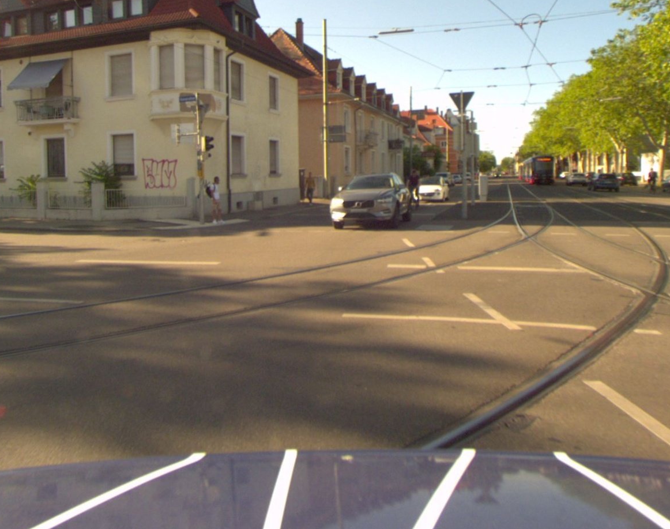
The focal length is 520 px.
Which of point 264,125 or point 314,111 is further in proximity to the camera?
point 314,111

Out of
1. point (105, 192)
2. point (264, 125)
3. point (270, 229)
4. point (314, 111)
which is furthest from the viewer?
point (314, 111)

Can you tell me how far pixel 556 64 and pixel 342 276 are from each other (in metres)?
15.5

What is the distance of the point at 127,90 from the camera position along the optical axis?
796 inches

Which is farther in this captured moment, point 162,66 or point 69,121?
point 69,121

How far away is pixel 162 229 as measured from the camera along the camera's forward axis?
17.3m

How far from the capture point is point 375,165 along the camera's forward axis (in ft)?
158

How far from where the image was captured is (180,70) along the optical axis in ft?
61.1

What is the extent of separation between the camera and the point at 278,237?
1463 cm

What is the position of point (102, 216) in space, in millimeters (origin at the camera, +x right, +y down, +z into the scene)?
(-8768, -1793, 18904)

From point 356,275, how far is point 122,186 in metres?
15.5

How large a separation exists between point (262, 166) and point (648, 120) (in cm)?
3897

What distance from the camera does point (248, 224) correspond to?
19311 mm

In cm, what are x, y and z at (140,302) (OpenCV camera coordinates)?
(-263, 50, 696)

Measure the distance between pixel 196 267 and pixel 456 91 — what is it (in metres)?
11.9

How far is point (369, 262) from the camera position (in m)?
9.20

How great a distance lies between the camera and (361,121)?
42.1 meters

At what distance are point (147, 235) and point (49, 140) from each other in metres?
10.5

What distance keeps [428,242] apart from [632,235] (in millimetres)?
4932

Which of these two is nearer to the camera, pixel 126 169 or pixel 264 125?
pixel 126 169

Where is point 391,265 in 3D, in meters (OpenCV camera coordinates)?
(0.89, -0.02, 8.99)

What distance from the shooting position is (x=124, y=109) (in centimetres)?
2020

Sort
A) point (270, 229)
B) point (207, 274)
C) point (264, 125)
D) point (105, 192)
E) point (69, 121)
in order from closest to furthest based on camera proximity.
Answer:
point (207, 274) → point (270, 229) → point (105, 192) → point (69, 121) → point (264, 125)
